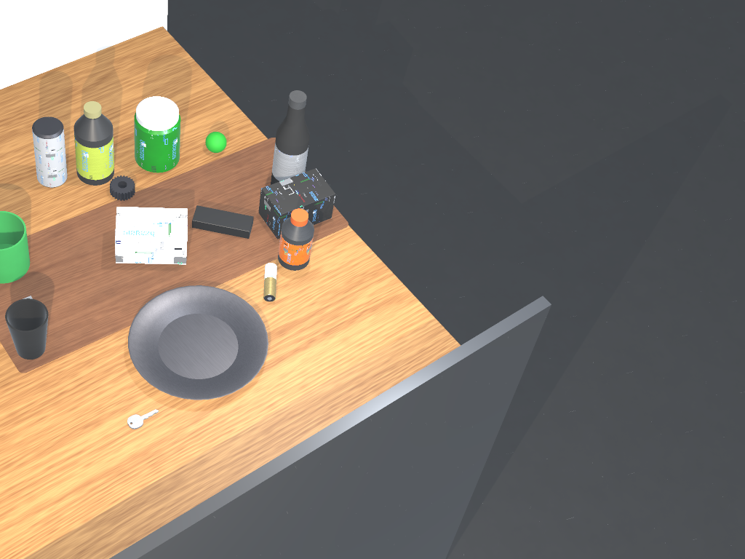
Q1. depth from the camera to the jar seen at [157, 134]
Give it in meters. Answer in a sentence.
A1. The distance from the camera to the jar seen at [157, 134] comes out to 2.3 meters.

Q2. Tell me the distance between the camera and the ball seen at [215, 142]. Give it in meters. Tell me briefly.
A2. The ball seen at [215, 142] sits 2.4 meters from the camera.

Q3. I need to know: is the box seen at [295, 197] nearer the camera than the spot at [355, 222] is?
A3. yep

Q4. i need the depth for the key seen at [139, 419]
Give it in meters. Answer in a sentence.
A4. Relative to the camera, the key seen at [139, 419] sits at a depth of 2.0 meters.

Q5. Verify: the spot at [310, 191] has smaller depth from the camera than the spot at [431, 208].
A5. yep

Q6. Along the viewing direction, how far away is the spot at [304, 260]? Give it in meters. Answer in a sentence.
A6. Measured from the camera, the spot at [304, 260] is 2.2 meters away.

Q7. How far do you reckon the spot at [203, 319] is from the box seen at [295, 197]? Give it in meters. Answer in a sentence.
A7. From the spot at [203, 319] to the box seen at [295, 197] it is 0.3 meters.

